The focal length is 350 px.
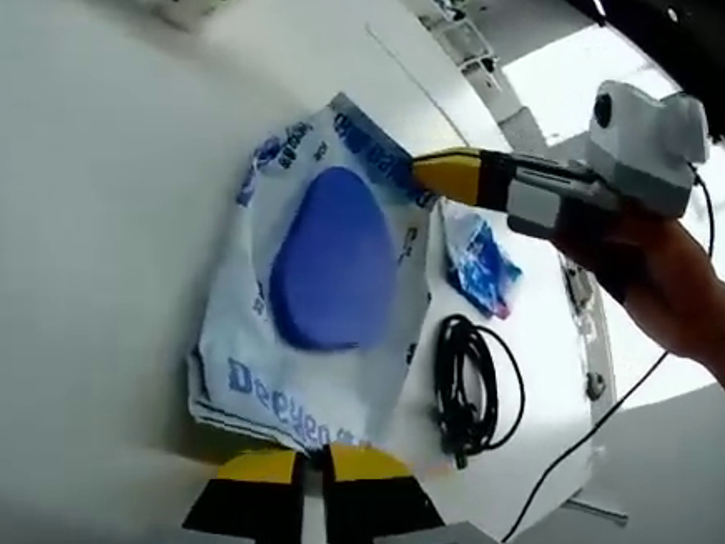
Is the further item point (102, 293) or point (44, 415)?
point (102, 293)

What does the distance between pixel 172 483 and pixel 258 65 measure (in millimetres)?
226

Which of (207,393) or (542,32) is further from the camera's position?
(542,32)

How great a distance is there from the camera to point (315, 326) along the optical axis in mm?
145

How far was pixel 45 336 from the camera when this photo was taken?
0.232 ft

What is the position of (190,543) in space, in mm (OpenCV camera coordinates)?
(-33, 55, 49)

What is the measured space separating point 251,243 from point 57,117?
99 mm

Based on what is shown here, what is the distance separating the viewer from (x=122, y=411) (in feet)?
0.273

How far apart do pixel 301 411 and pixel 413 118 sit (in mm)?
345

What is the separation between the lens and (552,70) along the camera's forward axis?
10.901ft

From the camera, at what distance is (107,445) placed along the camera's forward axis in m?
0.075

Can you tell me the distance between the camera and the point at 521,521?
31.8 centimetres

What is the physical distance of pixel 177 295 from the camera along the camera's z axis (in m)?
0.111

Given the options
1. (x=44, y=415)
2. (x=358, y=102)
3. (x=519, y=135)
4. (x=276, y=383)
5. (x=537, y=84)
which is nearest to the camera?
(x=44, y=415)

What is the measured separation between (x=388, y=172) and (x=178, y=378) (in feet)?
0.575

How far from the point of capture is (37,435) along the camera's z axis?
5.9 centimetres

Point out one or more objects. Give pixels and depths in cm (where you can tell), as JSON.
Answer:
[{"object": "coiled black cable", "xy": [474, 386]}, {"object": "small crinkled blue packet", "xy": [481, 263], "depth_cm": 34.2}]

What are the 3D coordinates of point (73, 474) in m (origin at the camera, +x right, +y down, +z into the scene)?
(-0.082, 0.059, 0.063)
